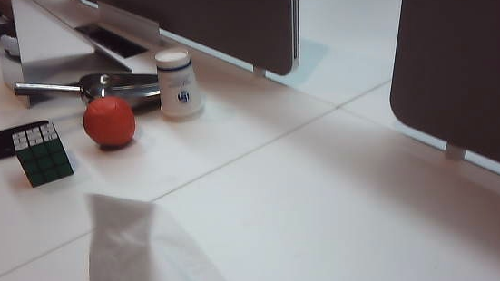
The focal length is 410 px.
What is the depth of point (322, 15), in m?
1.056
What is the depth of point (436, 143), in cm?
56.3
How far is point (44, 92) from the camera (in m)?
0.699
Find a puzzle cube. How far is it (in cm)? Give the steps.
Pixel: (39, 150)
Edge pixels: (31, 129), (51, 180)
Size in pixels = sqrt((51 - 31)^2 + (180 - 129)^2) = 55 px
Physical size: about 7.6 cm
Distance = focal length * physical size / size in pixels = 410 * 7.6 / 55 = 56.7 cm
